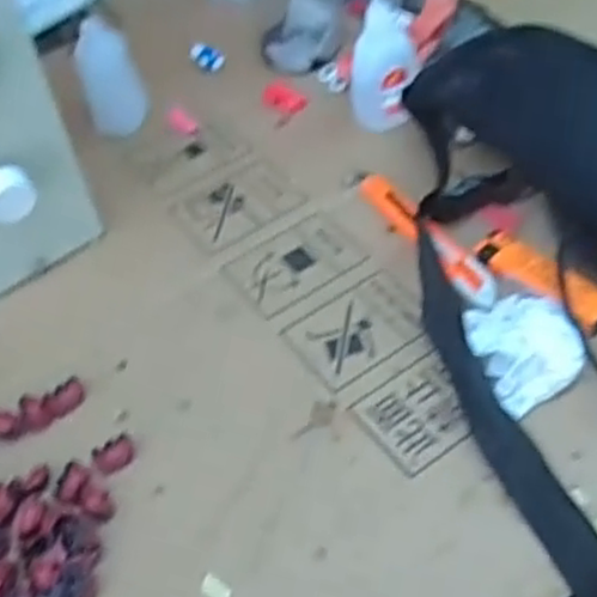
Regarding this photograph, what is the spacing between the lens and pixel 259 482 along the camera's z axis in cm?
42.0

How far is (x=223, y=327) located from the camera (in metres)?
0.48

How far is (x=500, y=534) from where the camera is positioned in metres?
0.39

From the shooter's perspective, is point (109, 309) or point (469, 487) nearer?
point (469, 487)

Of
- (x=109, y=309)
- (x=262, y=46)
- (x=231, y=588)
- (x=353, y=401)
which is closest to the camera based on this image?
(x=231, y=588)

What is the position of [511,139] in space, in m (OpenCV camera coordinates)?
(0.125, -0.094, 0.513)

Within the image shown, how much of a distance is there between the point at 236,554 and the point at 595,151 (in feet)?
0.90

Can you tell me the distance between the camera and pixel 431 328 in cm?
45.2

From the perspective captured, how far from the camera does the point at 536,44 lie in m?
0.50

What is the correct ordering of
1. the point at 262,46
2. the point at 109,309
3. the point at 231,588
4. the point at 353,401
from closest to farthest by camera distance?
the point at 231,588 < the point at 353,401 < the point at 109,309 < the point at 262,46

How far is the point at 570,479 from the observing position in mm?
401

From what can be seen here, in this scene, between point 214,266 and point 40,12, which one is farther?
point 40,12

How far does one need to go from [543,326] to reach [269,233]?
171 millimetres

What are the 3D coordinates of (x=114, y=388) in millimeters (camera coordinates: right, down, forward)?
(-94, 46, 464)

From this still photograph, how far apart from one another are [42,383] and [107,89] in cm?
20.7

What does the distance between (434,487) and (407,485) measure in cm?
1.3

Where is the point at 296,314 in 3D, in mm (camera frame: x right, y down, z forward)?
(-1, 8, 483)

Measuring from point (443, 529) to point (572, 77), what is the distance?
0.26 m

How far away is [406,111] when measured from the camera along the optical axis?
1.812ft

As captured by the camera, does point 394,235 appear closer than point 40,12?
Yes

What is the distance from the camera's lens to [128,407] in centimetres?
45.6

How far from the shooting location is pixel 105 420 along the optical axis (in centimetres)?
45.1

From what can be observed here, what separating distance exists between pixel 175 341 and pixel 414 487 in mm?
152
